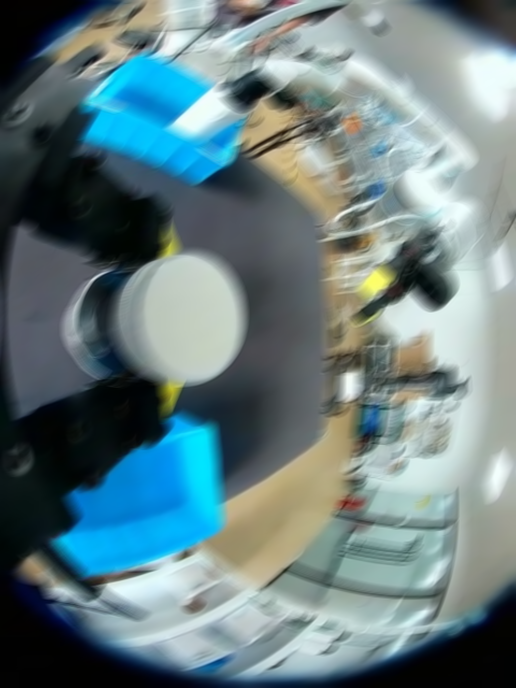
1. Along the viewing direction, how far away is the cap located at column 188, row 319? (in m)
I'd estimate 0.07 m.
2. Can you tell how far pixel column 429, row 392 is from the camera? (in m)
Maybe 1.81 m.
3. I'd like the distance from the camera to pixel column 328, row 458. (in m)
Roughly 2.52 m.
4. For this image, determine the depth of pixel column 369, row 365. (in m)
Estimated at 3.25 m.
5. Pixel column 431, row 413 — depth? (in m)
Around 3.04 m.
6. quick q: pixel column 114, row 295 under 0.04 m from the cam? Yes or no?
no
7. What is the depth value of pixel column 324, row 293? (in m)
0.61 m, roughly.
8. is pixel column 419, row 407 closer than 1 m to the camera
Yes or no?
no
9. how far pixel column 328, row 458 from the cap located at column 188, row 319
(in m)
Estimated: 3.06 m.
